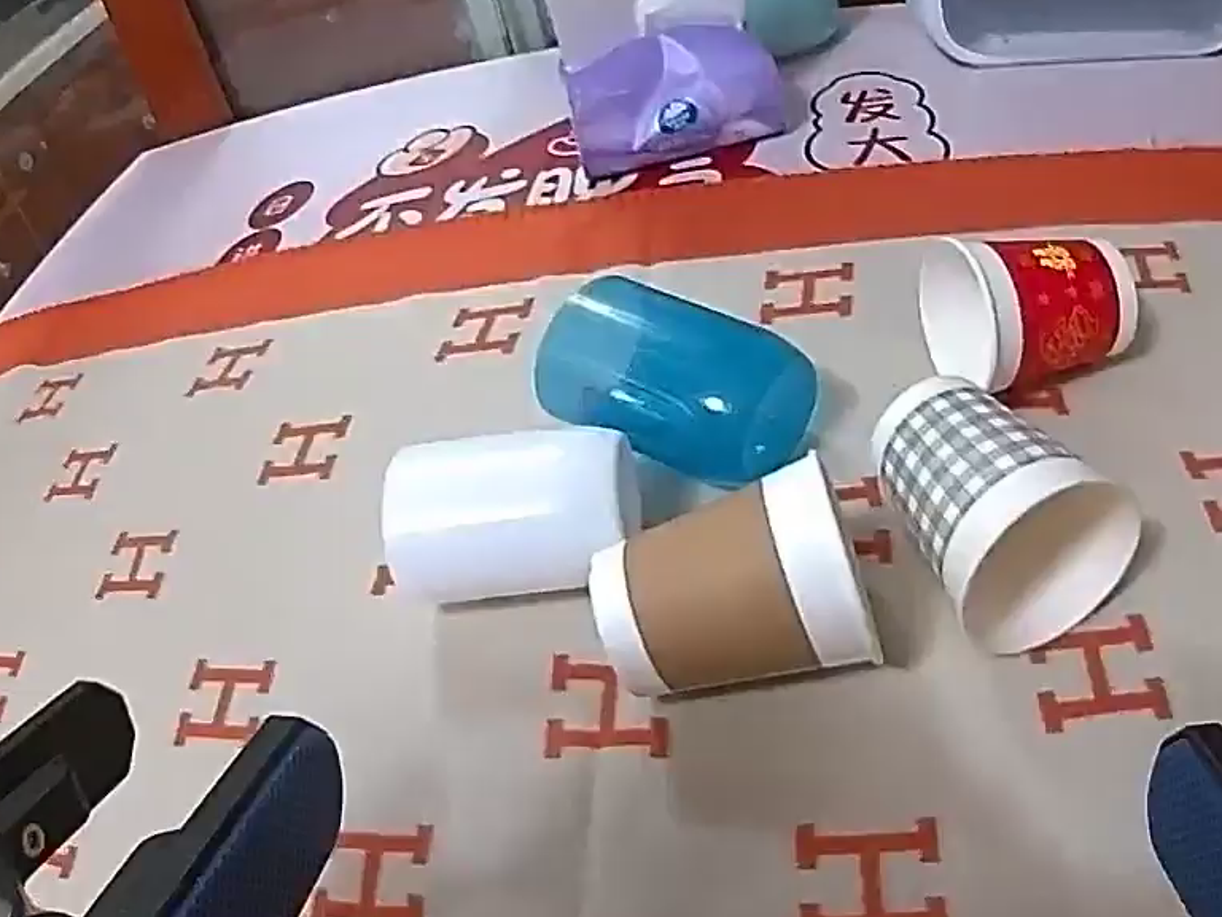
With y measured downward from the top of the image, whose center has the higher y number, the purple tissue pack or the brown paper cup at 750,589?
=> the brown paper cup
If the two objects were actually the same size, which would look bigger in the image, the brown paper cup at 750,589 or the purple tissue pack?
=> the brown paper cup
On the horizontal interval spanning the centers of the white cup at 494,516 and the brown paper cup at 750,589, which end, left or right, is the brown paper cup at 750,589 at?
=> right
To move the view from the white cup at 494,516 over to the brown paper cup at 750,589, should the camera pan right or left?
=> right
